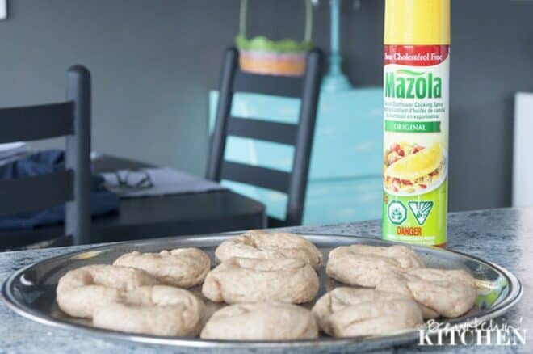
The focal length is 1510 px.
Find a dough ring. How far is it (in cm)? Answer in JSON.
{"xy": [261, 322], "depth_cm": 132.6}
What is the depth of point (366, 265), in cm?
151.7
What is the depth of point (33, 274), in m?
1.544
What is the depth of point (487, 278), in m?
1.531
